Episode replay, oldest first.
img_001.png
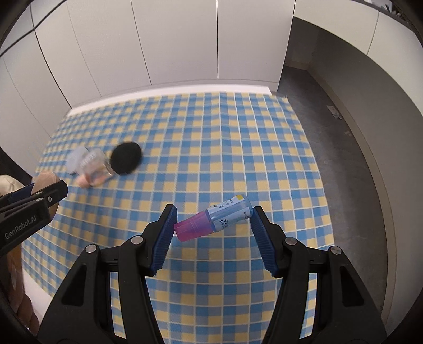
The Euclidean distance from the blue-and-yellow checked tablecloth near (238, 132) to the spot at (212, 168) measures 2.9 inches.
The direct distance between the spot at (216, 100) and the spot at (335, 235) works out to 29.8 inches.
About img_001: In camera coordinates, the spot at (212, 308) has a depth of 5.0 inches.
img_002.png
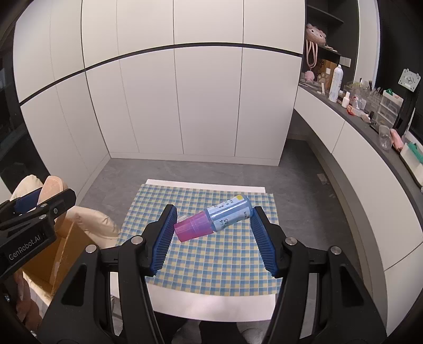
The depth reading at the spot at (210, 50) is 35.4 inches.
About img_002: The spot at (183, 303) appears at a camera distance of 13.8 inches.
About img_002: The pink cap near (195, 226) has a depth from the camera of 4.1 inches.
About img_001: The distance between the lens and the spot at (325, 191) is 25.9 inches.
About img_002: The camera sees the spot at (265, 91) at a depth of 41.7 inches.
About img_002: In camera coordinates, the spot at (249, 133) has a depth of 51.4 inches.
